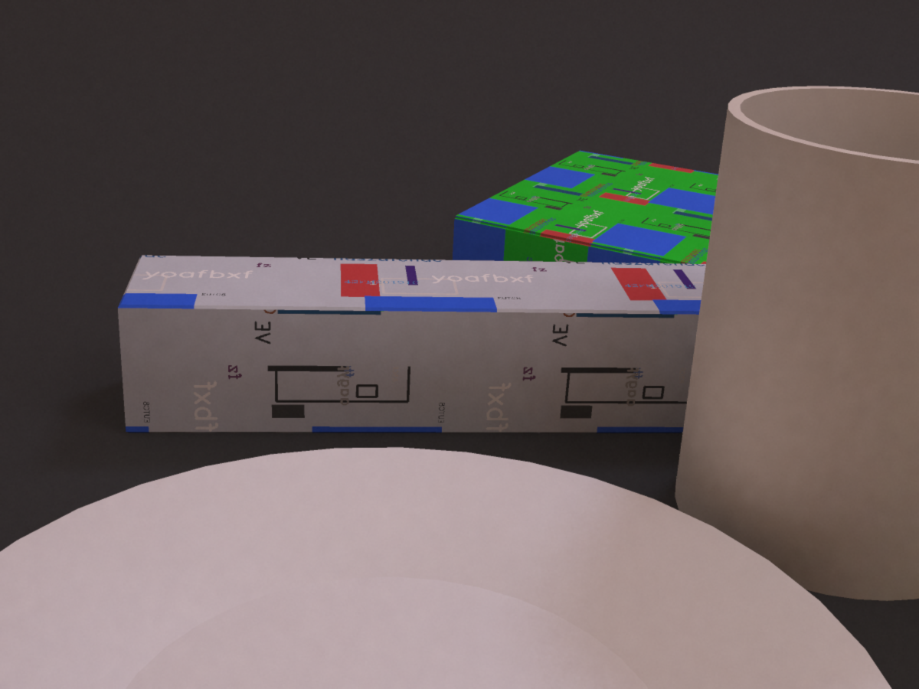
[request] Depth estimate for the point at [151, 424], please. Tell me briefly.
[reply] 36.8 cm or so.
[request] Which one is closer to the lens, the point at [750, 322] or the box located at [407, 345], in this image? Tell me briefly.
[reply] I'd say the point at [750, 322].
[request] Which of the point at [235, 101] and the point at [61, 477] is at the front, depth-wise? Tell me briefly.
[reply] That would be the point at [61, 477].
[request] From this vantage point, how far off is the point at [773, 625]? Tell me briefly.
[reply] 27.2 cm or so.
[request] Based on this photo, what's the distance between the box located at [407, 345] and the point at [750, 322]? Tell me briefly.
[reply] Approximately 10.9 cm.
